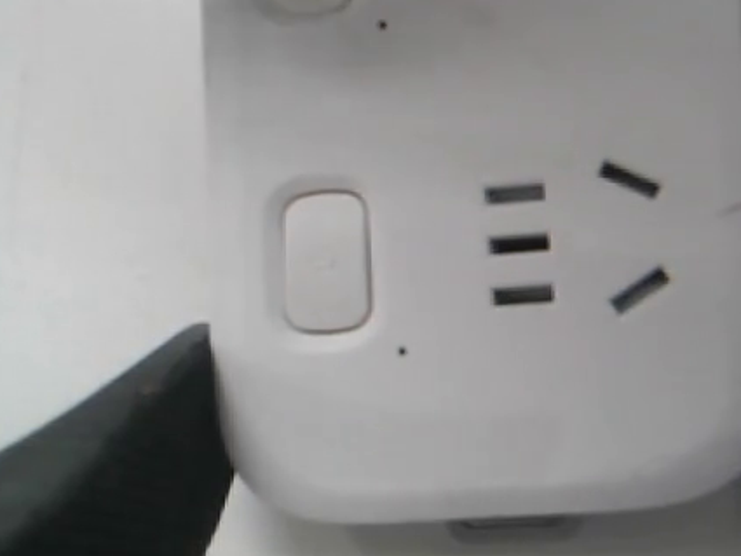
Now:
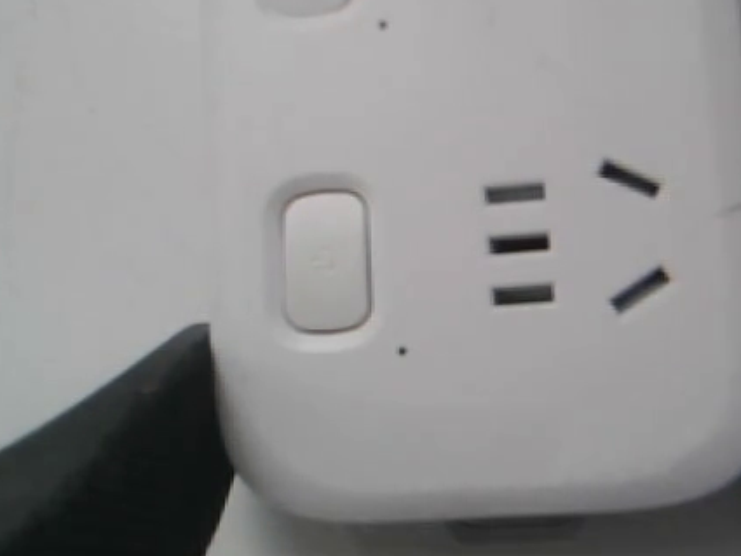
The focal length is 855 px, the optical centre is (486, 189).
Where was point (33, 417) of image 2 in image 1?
[35, 417]
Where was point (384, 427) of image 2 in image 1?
[388, 426]
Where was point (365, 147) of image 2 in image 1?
[369, 147]
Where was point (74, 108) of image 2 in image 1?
[76, 109]
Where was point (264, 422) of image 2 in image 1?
[268, 421]
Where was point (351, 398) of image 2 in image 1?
[355, 397]
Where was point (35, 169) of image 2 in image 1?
[37, 170]
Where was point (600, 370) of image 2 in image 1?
[603, 369]
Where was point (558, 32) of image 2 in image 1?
[562, 34]
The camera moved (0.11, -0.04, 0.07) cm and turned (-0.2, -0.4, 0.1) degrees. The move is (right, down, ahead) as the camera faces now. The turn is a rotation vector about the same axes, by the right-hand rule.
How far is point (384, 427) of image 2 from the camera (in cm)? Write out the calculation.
Same point in image 1: (388, 426)
Lens distortion: small
Corrected for the turn = (388, 426) rotated by (0.2, 0.4, -0.1) degrees = (395, 423)
Disparity in x = 395 - 384 = 11 px
Pixels from centre = 395 - 486 = -91 px
Depth = (focal length * move right - pixels from centre * move ahead) / disparity = (855 * 0.11 - (-91) * 0.07) / 11 = (94.05 - (-6.37)) / 11 = 100.42 / 11 = 9.1 cm
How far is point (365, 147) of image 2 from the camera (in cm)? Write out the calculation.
Same point in image 1: (369, 147)
Lens distortion: small
Corrected for the turn = (369, 147) rotated by (0.2, 0.4, -0.1) degrees = (375, 144)
Disparity in x = 375 - 365 = 10 px
Pixels from centre = 375 - 486 = -111 px
Depth = (focal length * move right - pixels from centre * move ahead) / disparity = (855 * 0.11 - (-111) * 0.07) / 10 = (94.05 - (-7.77)) / 10 = 101.82 / 10 = 10.2 cm
